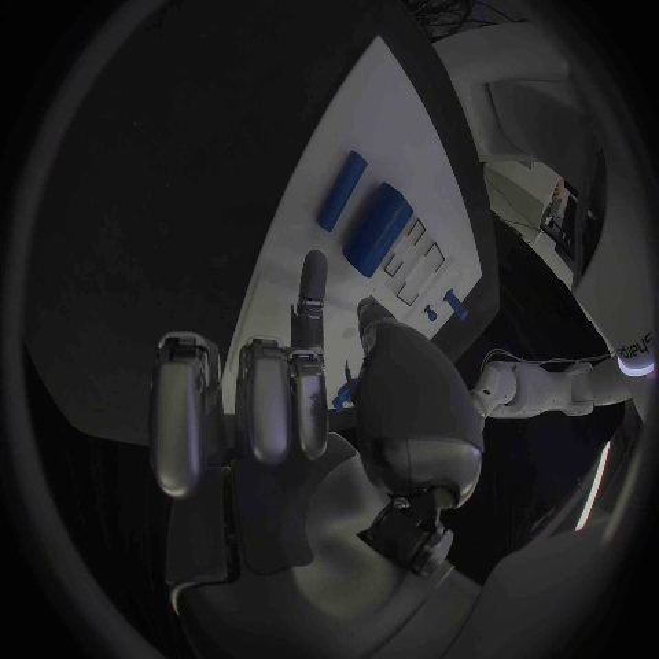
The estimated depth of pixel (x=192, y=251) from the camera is 0.120 m.
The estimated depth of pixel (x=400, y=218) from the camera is 0.126 m.
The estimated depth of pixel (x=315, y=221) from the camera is 0.139 m.
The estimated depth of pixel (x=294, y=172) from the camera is 0.112 m.
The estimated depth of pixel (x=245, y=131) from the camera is 0.088 m.
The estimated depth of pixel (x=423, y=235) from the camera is 0.169 m.
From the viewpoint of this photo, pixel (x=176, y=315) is 0.143 m away.
